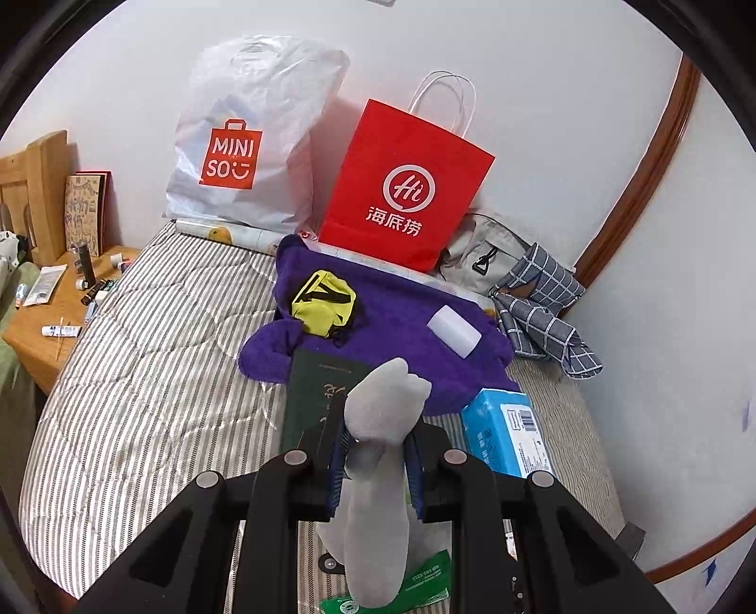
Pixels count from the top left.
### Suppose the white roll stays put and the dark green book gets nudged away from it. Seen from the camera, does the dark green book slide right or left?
left

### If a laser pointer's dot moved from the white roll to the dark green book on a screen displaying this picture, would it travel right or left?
left

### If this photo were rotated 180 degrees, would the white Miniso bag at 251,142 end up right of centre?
yes

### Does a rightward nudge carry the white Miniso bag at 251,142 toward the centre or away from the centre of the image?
toward the centre

